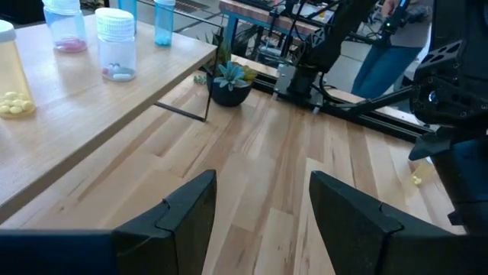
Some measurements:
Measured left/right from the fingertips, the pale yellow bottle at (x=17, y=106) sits 18.2 cm to the left.
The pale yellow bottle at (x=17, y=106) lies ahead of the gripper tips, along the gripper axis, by 8.4 cm.
